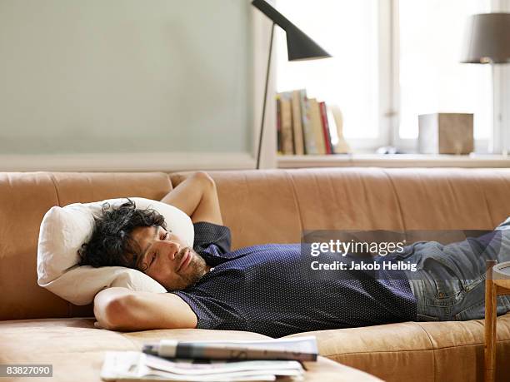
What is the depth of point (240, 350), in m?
1.40
